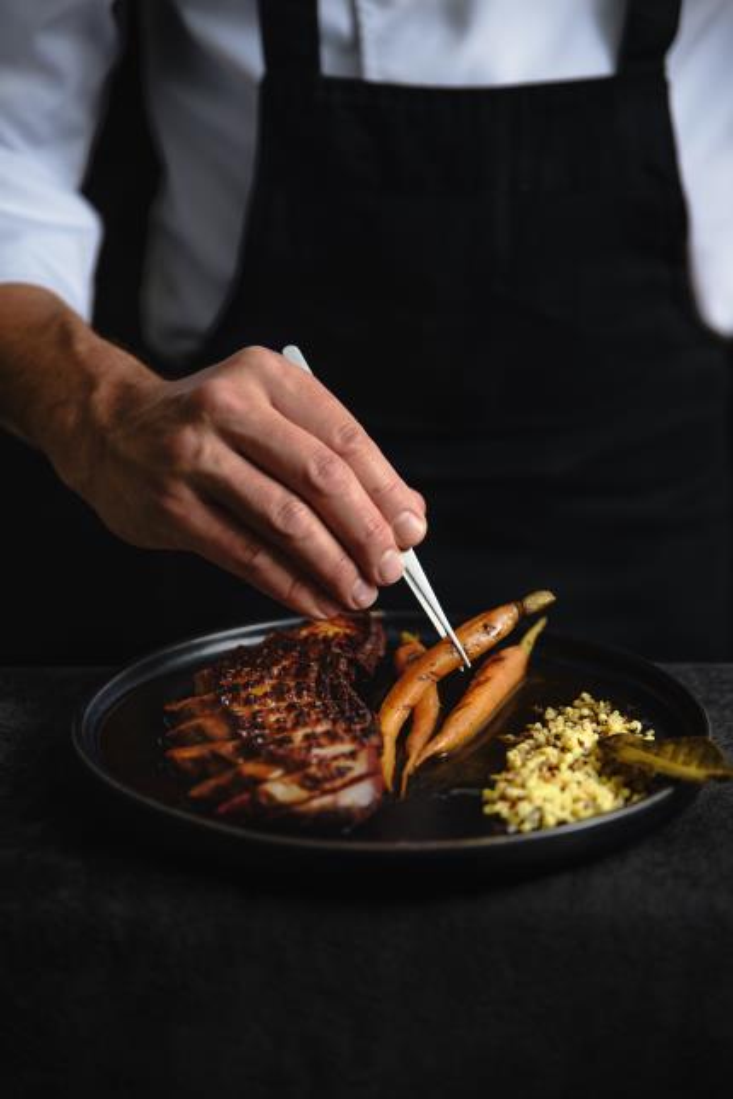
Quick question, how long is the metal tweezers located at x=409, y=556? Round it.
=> around 6 inches
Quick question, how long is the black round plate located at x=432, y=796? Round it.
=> around 10 inches
